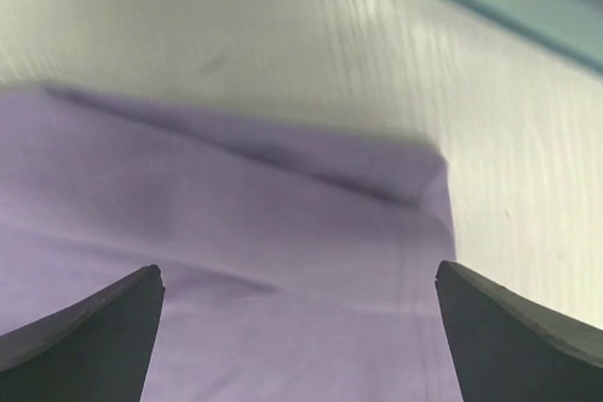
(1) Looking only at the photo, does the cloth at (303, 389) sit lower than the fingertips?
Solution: yes
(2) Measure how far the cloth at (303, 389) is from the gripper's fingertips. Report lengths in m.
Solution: 0.113 meters
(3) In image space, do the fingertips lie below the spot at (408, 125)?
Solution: yes
